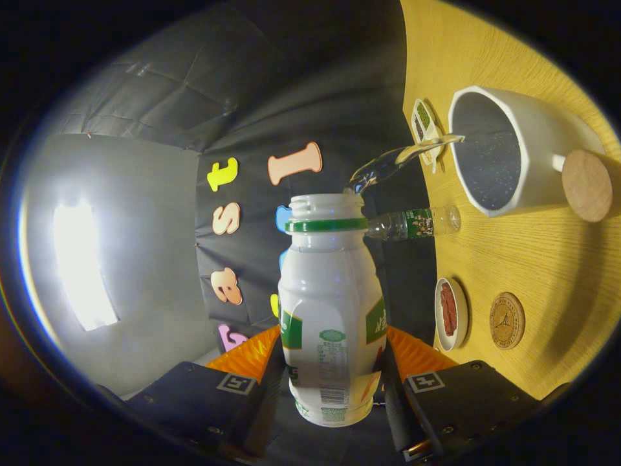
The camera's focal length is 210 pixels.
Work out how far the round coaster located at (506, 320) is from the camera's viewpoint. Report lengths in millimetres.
Around 154 millimetres.
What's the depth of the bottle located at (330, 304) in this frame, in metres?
0.081 metres.
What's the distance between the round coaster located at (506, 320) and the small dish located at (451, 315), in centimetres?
About 19.1 centimetres.
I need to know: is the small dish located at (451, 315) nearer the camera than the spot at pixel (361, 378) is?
no
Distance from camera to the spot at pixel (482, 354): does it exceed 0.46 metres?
no
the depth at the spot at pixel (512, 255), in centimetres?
About 16.6 centimetres from the camera.
